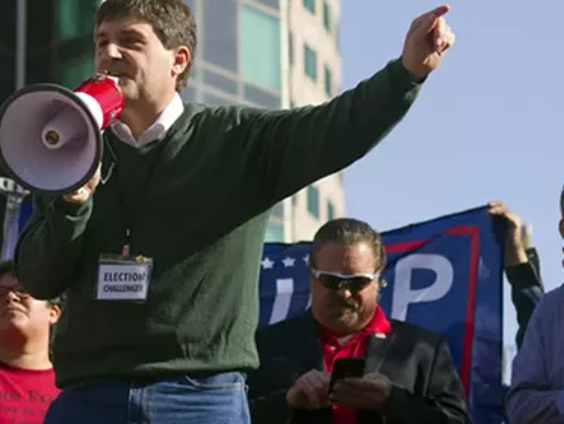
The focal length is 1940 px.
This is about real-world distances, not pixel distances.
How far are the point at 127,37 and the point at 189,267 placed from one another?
0.60m

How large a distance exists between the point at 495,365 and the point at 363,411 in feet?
5.73

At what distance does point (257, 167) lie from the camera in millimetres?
4853

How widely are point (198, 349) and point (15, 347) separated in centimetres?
223

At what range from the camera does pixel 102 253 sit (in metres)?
4.74

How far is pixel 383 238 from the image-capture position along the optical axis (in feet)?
27.9

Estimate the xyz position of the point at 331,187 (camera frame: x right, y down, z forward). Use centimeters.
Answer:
(114, -57, 4433)

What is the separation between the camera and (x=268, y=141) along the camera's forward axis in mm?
4868

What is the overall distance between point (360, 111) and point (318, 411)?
1.92m

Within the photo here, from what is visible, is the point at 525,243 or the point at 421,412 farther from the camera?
the point at 525,243

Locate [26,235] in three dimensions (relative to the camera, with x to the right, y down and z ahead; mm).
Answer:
(-631, 58, 4772)

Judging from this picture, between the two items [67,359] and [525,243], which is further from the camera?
[525,243]

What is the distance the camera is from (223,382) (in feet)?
15.4

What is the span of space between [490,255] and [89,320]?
3.72m

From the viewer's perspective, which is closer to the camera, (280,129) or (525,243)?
(280,129)

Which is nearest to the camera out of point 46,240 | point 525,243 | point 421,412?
point 46,240

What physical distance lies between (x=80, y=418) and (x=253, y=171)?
75 cm

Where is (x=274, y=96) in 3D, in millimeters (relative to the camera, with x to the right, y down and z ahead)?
(-121, -1871, 31364)

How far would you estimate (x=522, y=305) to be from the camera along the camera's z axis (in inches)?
311

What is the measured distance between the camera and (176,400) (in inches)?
182

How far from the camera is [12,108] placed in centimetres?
463

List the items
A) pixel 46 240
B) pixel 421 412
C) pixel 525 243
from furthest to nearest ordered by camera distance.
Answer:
1. pixel 525 243
2. pixel 421 412
3. pixel 46 240

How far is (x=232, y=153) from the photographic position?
4.85m
